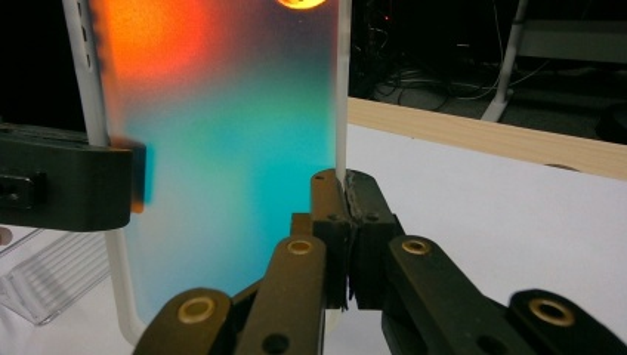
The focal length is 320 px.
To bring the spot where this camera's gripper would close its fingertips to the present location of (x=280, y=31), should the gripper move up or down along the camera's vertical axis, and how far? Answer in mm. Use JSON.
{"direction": "up", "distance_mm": 61}

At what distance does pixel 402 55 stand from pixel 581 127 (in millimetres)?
964

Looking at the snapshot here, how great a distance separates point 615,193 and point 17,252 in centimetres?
55.3

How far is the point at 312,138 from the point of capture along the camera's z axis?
12.7cm

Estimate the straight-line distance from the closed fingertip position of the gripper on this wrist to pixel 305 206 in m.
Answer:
0.028

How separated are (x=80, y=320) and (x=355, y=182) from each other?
0.887 feet

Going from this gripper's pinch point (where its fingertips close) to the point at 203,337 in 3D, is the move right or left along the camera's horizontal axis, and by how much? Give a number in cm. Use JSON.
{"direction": "left", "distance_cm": 2.5}

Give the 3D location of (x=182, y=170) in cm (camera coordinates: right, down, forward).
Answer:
(-5.7, -0.3, 13.9)

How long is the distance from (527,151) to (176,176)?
0.363 metres

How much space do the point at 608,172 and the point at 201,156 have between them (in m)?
0.374

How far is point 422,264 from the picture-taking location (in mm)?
64

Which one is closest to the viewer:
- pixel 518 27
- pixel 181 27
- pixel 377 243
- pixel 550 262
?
pixel 377 243

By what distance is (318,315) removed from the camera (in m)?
0.052

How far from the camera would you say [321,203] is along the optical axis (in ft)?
0.281

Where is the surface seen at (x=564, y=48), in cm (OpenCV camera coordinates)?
(99.8, -51.1, 126.7)

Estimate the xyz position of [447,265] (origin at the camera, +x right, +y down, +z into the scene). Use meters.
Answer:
(0.027, 0.018, 0.064)

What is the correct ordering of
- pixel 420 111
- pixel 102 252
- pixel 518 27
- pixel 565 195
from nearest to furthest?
pixel 565 195 → pixel 102 252 → pixel 420 111 → pixel 518 27

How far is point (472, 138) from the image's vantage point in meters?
0.382

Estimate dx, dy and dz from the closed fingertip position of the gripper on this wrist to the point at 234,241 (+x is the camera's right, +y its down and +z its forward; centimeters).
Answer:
(-4.4, 2.3, 3.2)

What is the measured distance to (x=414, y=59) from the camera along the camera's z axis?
1.839 m

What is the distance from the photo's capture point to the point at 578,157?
0.331 meters

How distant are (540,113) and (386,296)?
1735mm

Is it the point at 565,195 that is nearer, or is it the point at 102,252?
the point at 565,195

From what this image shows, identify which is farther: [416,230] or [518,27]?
[518,27]

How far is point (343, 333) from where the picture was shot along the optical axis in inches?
8.38

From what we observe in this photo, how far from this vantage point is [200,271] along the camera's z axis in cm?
15.2

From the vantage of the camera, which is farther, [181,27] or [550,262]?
[550,262]
